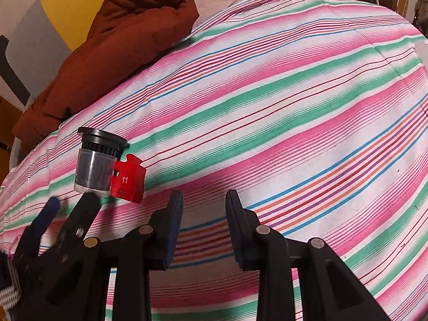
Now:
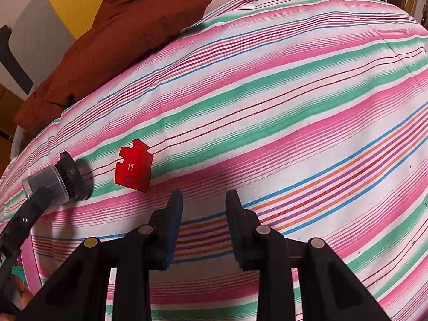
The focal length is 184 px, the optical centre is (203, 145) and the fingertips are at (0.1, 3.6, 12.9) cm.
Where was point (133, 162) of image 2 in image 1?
[127, 176]
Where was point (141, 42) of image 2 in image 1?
[132, 59]
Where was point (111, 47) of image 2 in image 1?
[105, 64]
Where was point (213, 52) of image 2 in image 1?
[202, 66]
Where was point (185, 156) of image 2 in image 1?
[176, 168]
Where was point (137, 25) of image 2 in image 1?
[128, 42]
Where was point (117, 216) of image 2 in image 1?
[113, 226]
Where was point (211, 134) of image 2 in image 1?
[200, 147]
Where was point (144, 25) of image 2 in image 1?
[135, 41]
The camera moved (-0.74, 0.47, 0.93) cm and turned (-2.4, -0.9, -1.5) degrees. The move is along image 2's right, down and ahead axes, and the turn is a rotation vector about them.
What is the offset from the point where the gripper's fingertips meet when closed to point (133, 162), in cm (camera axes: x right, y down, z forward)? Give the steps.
In image 1: (127, 176)
Lens distortion: small
Without the rotation = (127, 176) rotated by (2.4, 0.9, 1.5) degrees = (130, 166)
Shift in y = 166 - 162 = 4 px, too small to triangulate
Depth by eye ~ 15.7 cm
Right of the camera ~ -6.3 cm
Down from the camera ~ 1.5 cm
From the fingertips = (right, down, depth) - fingertips = (-6.3, 1.5, 15.7) - (0.1, 3.6, 12.9) = (-6.4, -2.1, 2.8) cm
Would closing now pinch that exact spot? no
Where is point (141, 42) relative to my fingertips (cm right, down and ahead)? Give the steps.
In image 1: (132, 59)
Lens distortion: too large to triangulate
Depth by eye ~ 20.0 cm
Right of the camera ~ -8.1 cm
Down from the camera ~ -13.2 cm
From the fingertips = (right, down, depth) - fingertips = (-8.1, -13.2, 20.0) - (0.1, 3.6, 12.9) = (-8.2, -16.8, 7.1) cm
Would closing now pinch that exact spot? no
